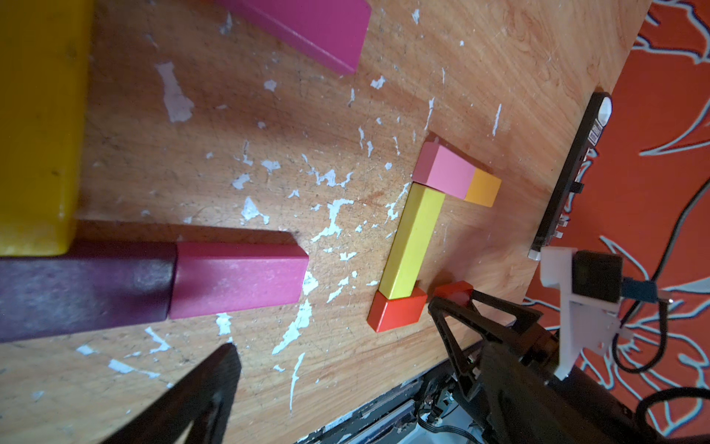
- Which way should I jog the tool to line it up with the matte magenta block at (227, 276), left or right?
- left
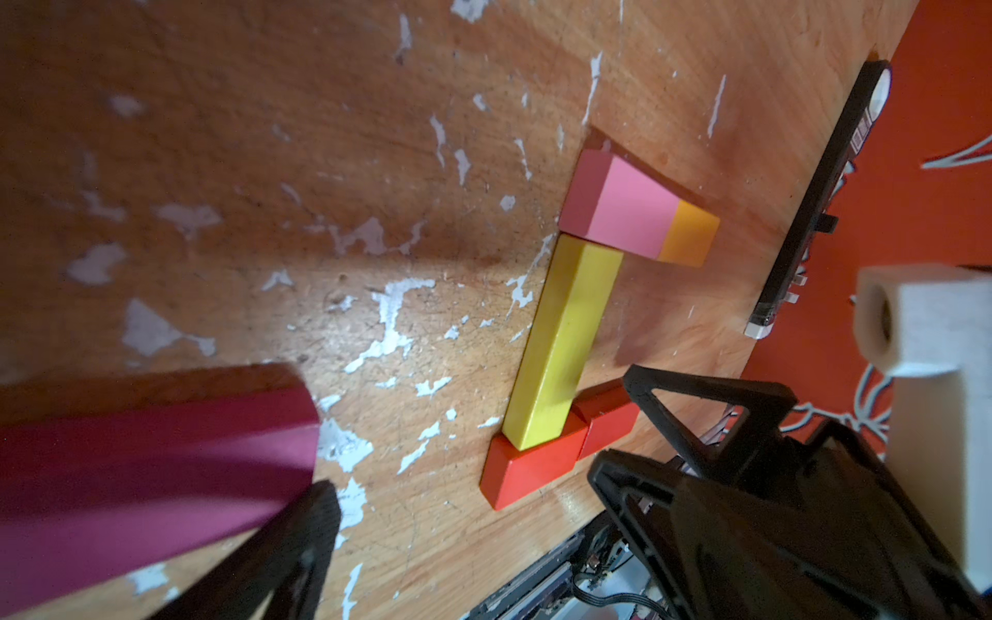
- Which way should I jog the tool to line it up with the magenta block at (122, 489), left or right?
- left
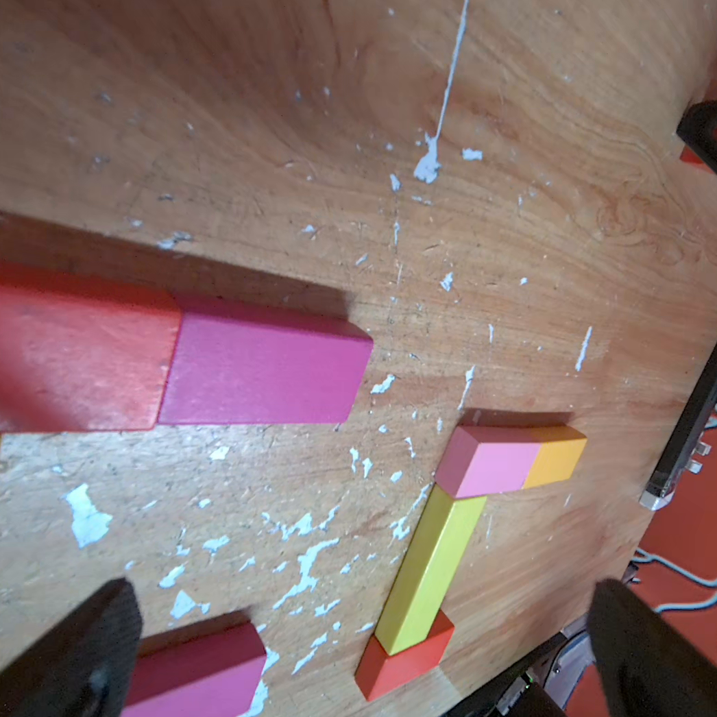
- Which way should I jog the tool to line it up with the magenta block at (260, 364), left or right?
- left
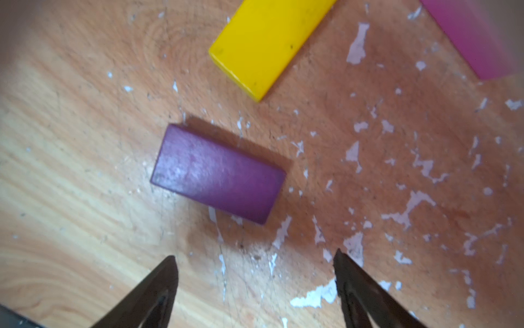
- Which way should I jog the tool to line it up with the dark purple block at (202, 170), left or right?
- left
